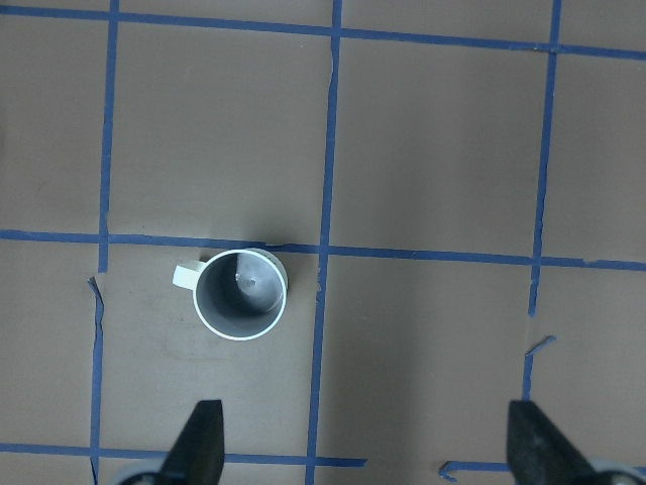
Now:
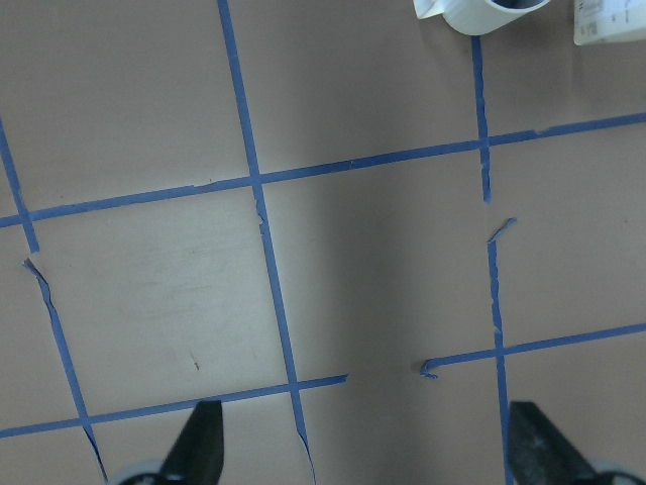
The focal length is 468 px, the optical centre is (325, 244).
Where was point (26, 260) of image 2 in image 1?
[92, 278]
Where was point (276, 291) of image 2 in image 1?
[316, 359]
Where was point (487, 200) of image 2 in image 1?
[531, 314]
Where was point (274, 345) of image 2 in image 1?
[302, 413]
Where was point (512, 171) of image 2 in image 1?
[558, 292]
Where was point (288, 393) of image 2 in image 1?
[303, 466]
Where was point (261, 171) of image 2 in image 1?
[331, 243]
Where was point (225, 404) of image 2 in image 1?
[239, 465]
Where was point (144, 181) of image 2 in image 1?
[222, 229]
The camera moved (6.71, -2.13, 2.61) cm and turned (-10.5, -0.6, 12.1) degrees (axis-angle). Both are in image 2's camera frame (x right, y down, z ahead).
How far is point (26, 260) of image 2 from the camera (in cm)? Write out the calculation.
In image 1: (92, 278)
Lens distortion: small
Without the rotation = (92, 278) rotated by (10.5, 0.6, -12.1) degrees = (103, 240)
Shift in x = 103 - 26 = 77 px
Pixels from centre = 103 - 325 = -222 px
Depth = (focal length * move right - pixels from centre * move ahead) / shift = (468 * 6.71 - (-222) * 2.61) / 77 = (3140.28 - (-579.42)) / 77 = 3719.7 / 77 = 48.3 cm
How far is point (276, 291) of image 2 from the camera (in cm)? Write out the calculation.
In image 1: (316, 359)
Lens distortion: small
Without the rotation = (316, 359) rotated by (10.5, 0.6, -12.1) degrees = (336, 270)
Shift in x = 336 - 276 = 60 px
Pixels from centre = 336 - 325 = 11 px
Depth = (focal length * move right - pixels from centre * move ahead) / shift = (468 * 6.71 - 11 * 2.61) / 60 = (3140.28 - 28.71) / 60 = 3111.57 / 60 = 51.9 cm
